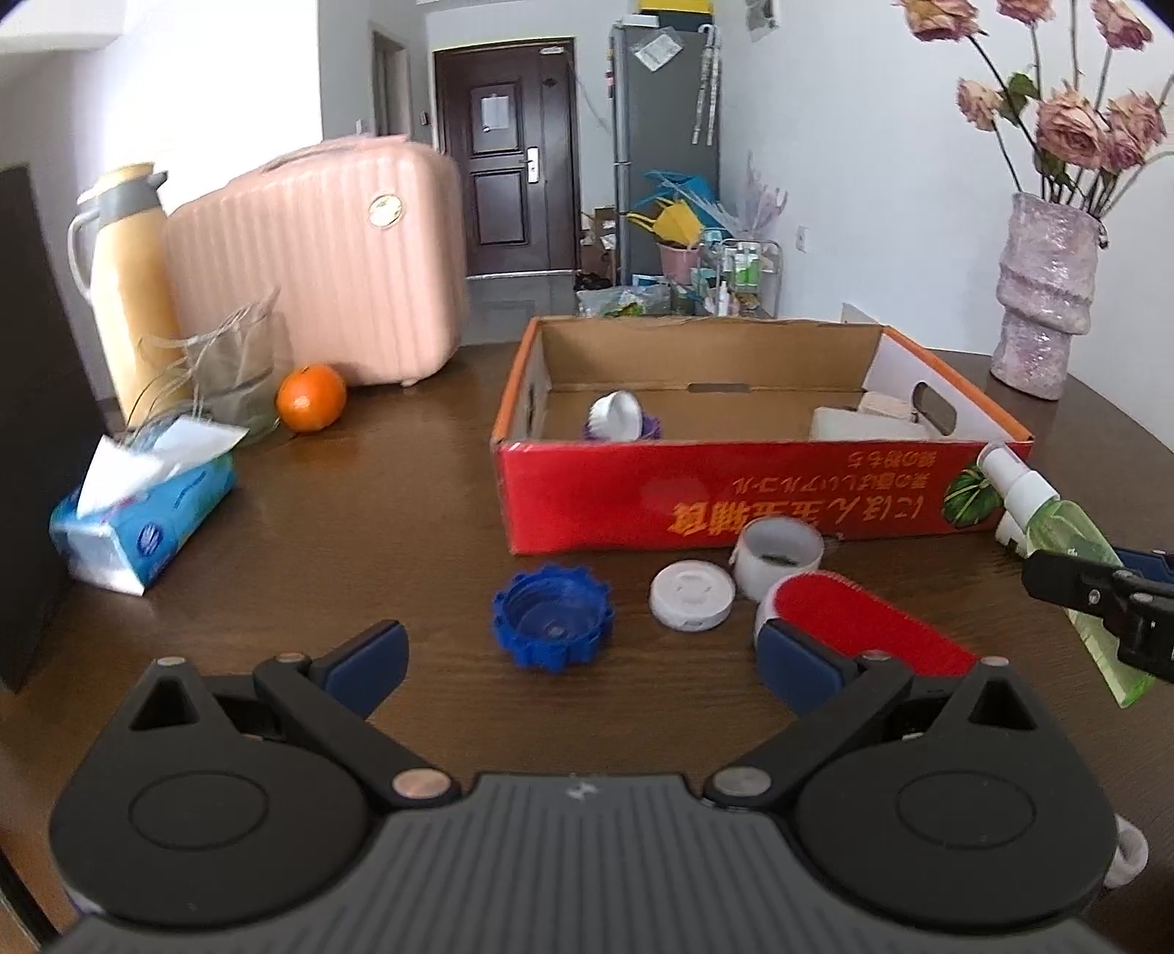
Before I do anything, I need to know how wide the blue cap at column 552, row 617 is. 0.053 meters
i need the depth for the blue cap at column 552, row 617 0.255 meters
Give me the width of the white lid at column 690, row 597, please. 0.042 meters
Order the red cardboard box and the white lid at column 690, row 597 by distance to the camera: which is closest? the white lid
